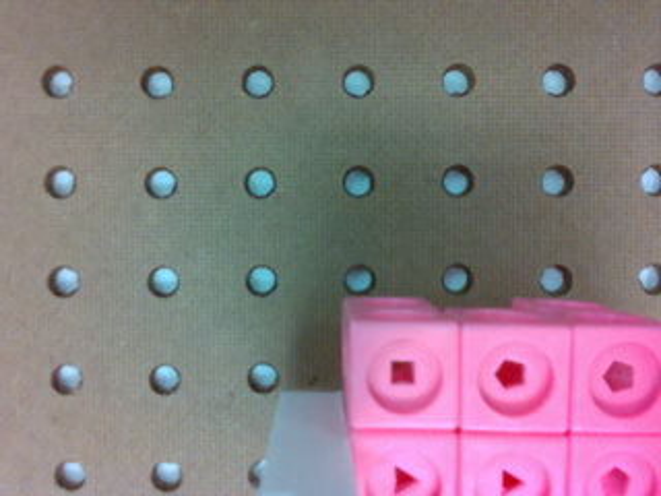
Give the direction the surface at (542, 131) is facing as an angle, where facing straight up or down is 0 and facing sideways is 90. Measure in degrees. 0°
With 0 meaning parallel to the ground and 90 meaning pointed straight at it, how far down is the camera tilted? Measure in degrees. 87°
